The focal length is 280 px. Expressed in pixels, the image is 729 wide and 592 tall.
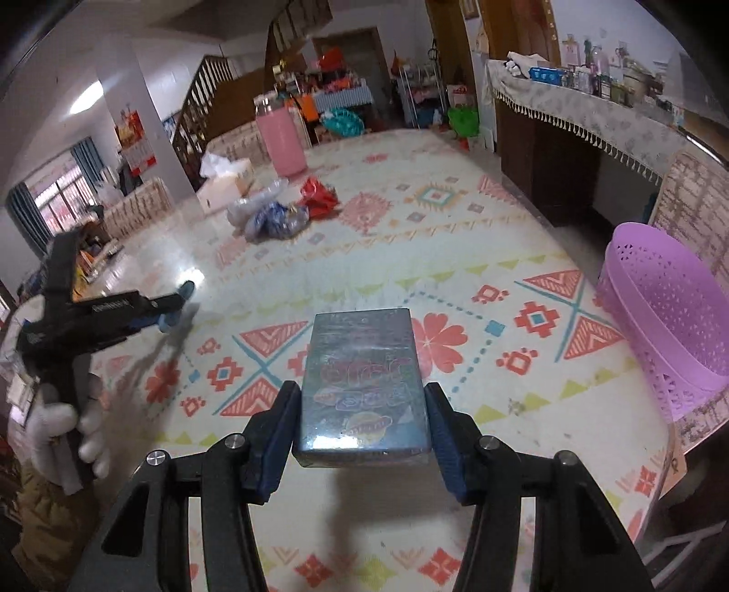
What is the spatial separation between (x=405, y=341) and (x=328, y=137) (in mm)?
2701

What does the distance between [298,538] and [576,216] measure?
6.490ft

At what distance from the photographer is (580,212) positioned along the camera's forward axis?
1.273m

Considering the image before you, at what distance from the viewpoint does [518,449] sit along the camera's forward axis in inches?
4.92

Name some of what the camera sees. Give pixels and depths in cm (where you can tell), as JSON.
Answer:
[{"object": "purple basket", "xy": [665, 319]}, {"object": "shiny box", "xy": [362, 378], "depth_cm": 11.8}]

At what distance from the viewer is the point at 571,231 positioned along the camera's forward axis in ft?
4.286

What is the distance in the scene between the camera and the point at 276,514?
0.129 m

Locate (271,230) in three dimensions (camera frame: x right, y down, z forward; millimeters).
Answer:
(-112, -107, 332)

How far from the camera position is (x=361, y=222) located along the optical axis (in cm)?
31.3

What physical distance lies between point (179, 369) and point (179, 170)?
320.1cm

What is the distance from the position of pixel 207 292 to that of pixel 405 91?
4104 millimetres

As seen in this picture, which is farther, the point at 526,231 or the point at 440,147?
the point at 440,147

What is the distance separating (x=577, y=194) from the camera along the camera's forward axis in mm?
1178

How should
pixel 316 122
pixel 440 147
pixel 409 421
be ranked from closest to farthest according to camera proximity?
pixel 409 421 → pixel 440 147 → pixel 316 122

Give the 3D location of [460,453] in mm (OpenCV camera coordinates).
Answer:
(30, 41, 72)

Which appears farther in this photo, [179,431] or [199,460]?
[179,431]

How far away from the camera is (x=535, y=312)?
7.07 inches

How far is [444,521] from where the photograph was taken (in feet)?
0.363
